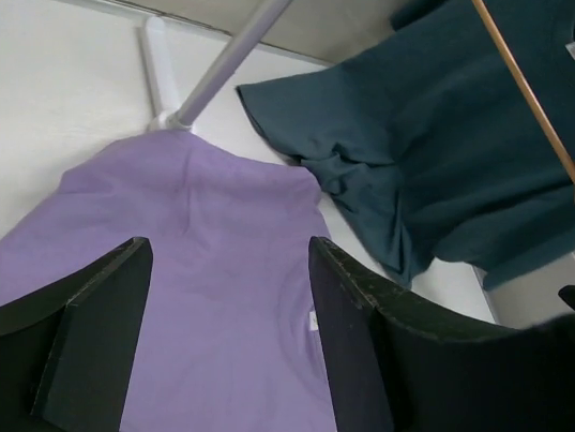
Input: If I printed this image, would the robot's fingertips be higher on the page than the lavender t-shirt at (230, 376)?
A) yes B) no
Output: A
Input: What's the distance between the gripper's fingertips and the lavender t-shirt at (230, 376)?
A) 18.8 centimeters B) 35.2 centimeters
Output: B
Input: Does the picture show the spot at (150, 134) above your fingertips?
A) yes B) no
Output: A
